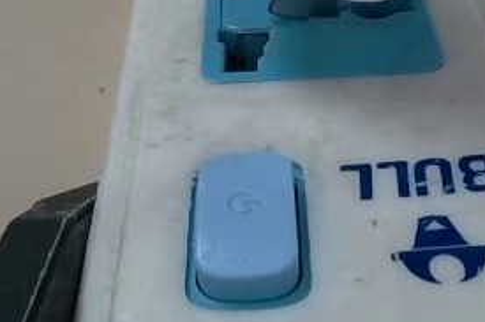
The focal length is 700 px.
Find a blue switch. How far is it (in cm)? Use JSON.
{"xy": [247, 231], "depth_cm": 6.9}
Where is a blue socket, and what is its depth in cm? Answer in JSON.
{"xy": [323, 29], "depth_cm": 9.3}
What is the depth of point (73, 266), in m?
0.07
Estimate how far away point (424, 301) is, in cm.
6.7
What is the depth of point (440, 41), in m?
0.09
